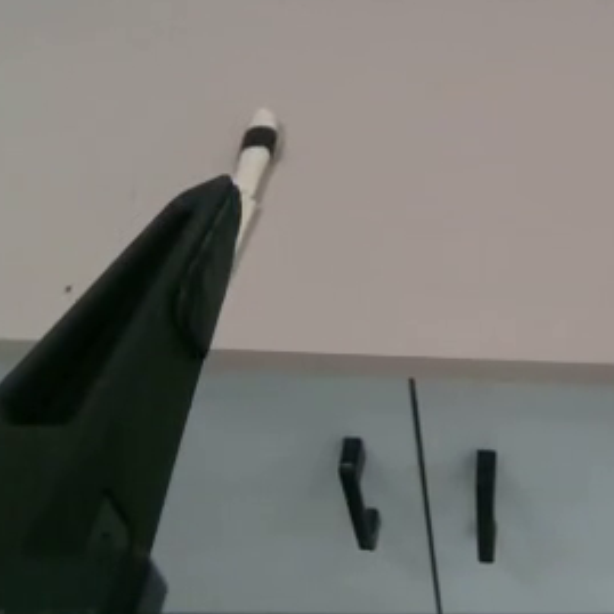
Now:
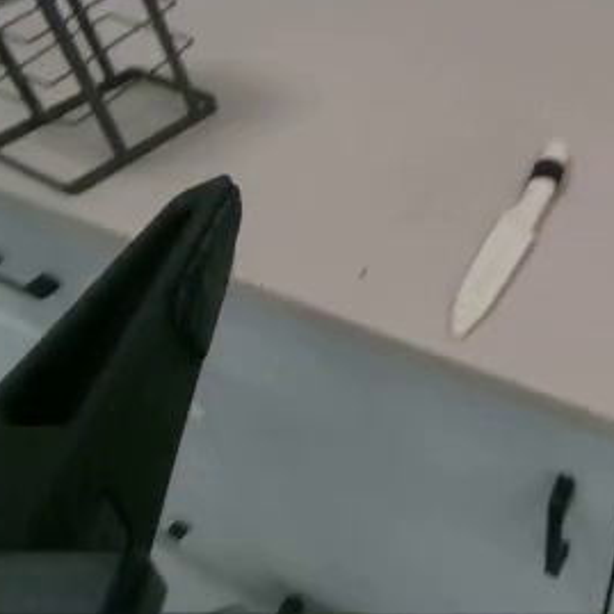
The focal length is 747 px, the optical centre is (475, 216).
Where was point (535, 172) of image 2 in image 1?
[245, 144]
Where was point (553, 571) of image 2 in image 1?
[368, 546]
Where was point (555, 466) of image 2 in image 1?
[337, 431]
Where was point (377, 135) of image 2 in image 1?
[59, 146]
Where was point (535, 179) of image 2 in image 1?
[246, 150]
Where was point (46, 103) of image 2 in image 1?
out of view
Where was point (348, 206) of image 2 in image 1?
[36, 225]
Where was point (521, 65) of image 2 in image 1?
[210, 47]
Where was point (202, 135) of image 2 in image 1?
out of view
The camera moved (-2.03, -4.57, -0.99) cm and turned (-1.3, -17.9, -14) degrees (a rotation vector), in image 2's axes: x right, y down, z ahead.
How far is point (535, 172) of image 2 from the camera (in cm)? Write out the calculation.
Match in image 1: (245, 144)
Lens distortion: small
With the camera's turn undone = (245, 144) rotated by (1.3, 17.9, 14) degrees = (508, 106)
Disparity in y = 106 - 172 = -66 px
Pixels from centre = 106 - 216 = -110 px
Depth = (focal length × move down - pixels from centre × move ahead) / disparity = (747 × (-4.57) - (-110) × (-0.99)) / (-66) = (-3413.79 - 108.9) / (-66) = -3522.69 / (-66) = 53.4 cm
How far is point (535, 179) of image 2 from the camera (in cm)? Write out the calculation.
Match in image 1: (246, 150)
Lens distortion: small
With the camera's turn undone = (246, 150) rotated by (1.3, 17.9, 14) degrees = (507, 112)
Disparity in y = 112 - 179 = -67 px
Pixels from centre = 112 - 216 = -104 px
Depth = (focal length × move down - pixels from centre × move ahead) / disparity = (747 × (-4.57) - (-104) × (-0.99)) / (-67) = (-3413.79 - 102.96) / (-67) = -3516.75 / (-67) = 52.5 cm
